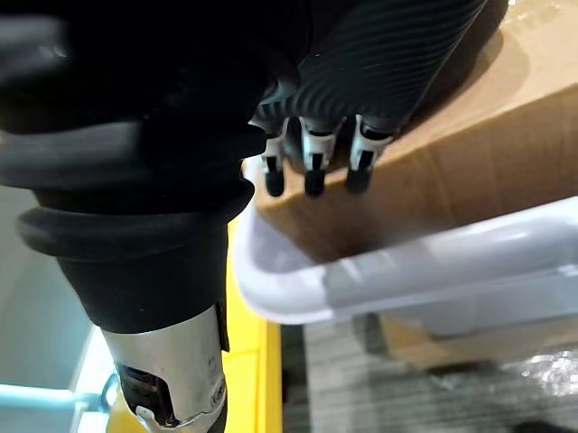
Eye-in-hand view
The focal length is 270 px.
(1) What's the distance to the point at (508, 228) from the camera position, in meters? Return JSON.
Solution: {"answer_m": 0.132}
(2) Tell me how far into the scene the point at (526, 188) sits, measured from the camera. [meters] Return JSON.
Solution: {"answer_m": 0.164}
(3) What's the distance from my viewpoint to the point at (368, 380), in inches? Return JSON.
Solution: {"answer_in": 21.8}
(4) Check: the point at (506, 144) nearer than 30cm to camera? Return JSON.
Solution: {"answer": true}
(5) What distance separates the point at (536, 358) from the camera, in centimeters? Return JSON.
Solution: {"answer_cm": 44.0}
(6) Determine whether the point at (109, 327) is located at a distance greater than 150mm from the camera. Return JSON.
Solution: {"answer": false}
